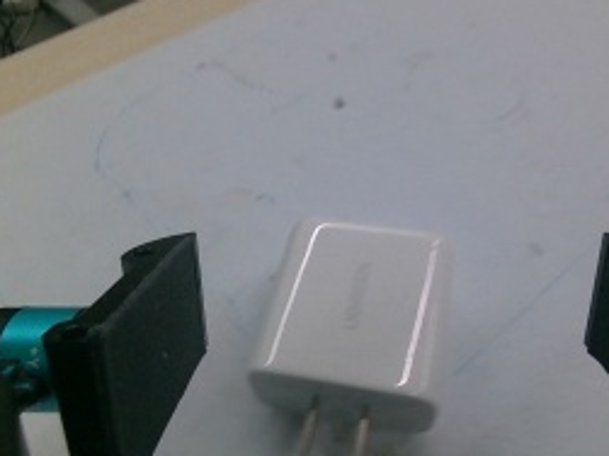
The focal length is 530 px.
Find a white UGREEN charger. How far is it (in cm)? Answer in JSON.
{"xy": [350, 340], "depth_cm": 12.3}
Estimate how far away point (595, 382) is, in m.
0.142
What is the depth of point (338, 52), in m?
0.238
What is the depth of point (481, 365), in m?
0.146
